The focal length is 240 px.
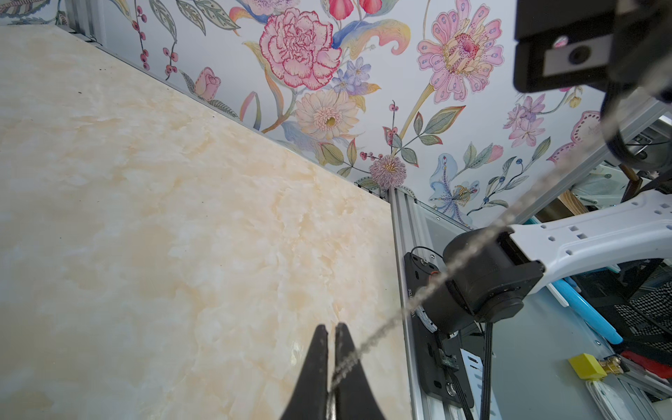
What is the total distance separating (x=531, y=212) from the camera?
0.564 m

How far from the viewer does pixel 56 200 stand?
229 mm

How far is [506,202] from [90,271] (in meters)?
0.751

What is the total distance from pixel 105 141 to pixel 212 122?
0.544 ft

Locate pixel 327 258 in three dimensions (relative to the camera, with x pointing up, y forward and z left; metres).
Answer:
(-0.073, 0.338, 0.008)

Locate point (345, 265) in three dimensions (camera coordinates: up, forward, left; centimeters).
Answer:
(-8.3, 34.5, -1.8)

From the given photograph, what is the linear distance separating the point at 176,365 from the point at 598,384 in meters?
0.635

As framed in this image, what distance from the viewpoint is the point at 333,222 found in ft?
1.309

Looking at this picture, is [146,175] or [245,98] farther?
[245,98]

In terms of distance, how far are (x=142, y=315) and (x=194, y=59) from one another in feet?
1.658

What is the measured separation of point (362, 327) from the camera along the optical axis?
0.288m

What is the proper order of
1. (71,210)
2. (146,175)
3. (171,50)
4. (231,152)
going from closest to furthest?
(71,210) → (146,175) → (231,152) → (171,50)

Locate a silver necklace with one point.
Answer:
[505, 222]

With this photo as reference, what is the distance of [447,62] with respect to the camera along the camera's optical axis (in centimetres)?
44.7

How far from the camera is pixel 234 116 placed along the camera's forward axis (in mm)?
560

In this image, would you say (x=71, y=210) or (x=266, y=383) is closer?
(x=266, y=383)

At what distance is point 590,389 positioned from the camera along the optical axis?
39.8cm

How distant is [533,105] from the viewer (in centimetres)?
46.6
